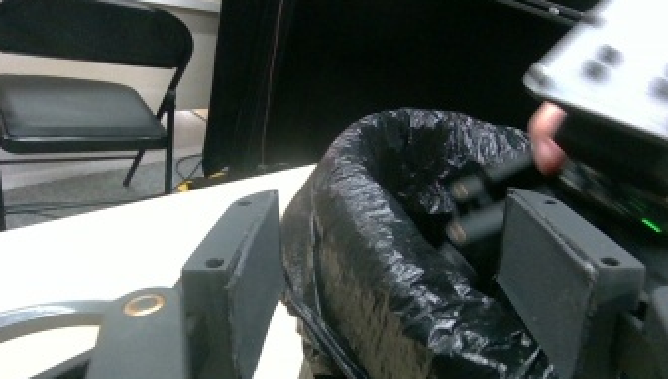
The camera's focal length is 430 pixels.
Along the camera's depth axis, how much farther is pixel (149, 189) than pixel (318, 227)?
1.59 metres
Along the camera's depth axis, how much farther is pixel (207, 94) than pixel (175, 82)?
0.68 metres
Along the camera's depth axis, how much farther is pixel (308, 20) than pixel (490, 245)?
1.48 metres
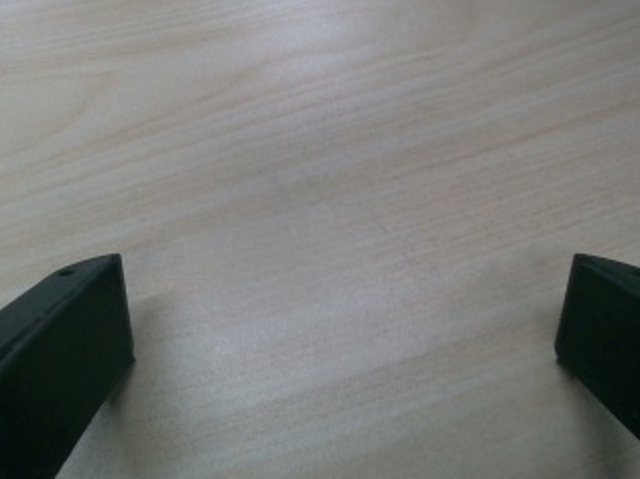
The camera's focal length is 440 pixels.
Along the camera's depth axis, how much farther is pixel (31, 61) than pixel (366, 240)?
0.02 metres
